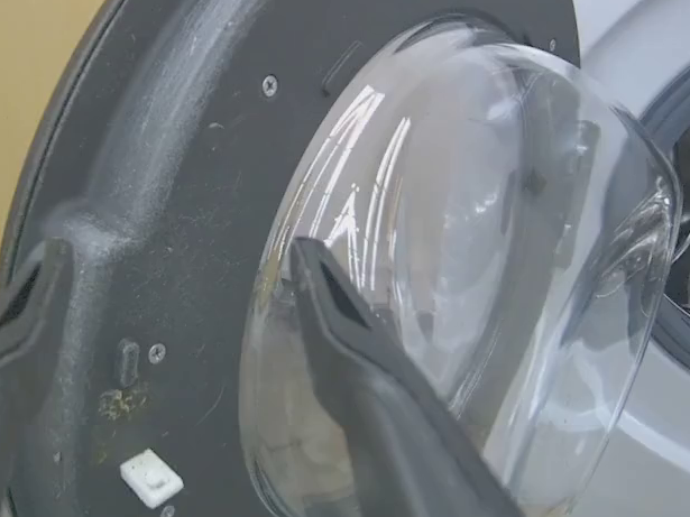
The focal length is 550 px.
Operator: What's the distance from my viewpoint to pixel (525, 178)? In cm, please.
Robot: 28.9 cm
Operator: distance camera pixel (687, 51)
In cm, please.
Robot: 49.3 cm
Operator: Does pixel (254, 450) appear deeper in the image than pixel (135, 426)?
Robot: yes
Operator: How long would a straight line from pixel (102, 428) to pixel (687, 51) be? In cm, please.
Robot: 51.8 cm
